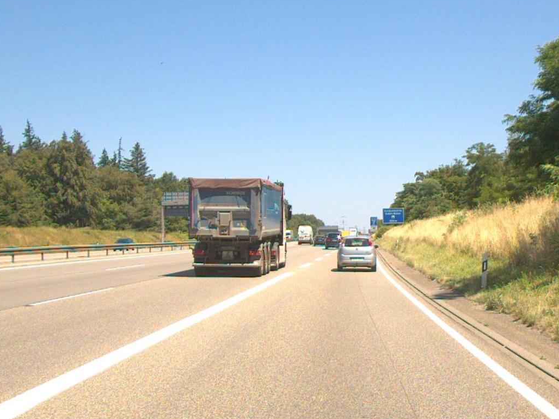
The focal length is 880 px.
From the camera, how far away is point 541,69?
44962 mm

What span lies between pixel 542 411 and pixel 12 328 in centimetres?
936

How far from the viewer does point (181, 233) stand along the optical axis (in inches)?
1167

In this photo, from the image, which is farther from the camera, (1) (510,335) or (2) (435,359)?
(1) (510,335)

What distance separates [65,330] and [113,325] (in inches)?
35.6

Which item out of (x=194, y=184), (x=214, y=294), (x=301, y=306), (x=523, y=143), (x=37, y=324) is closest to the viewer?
(x=37, y=324)

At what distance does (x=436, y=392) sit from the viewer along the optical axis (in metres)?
8.54

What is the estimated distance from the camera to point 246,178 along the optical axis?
29.5 m

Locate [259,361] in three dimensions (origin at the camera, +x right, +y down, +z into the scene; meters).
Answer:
(-0.24, 1.72, 10.48)

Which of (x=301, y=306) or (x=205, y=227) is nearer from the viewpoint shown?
(x=301, y=306)

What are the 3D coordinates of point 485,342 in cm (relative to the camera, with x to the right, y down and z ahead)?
(297, 182, 1246)

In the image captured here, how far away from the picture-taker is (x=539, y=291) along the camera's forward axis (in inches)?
710

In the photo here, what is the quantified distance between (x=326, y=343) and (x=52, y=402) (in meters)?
5.03

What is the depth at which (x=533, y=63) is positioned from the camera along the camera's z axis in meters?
42.6

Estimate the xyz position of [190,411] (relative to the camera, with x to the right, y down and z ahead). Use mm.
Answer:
(-760, 1660, 7634)

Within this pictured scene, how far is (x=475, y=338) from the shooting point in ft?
42.3

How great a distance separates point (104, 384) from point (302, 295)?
1339cm

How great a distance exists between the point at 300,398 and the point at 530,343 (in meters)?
5.37

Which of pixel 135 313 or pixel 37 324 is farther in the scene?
pixel 135 313

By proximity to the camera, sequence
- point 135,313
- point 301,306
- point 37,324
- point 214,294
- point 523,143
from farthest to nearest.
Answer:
point 523,143, point 214,294, point 301,306, point 135,313, point 37,324

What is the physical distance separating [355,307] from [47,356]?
863 cm

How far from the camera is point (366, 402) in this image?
314 inches

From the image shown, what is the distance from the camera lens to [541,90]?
43628 mm
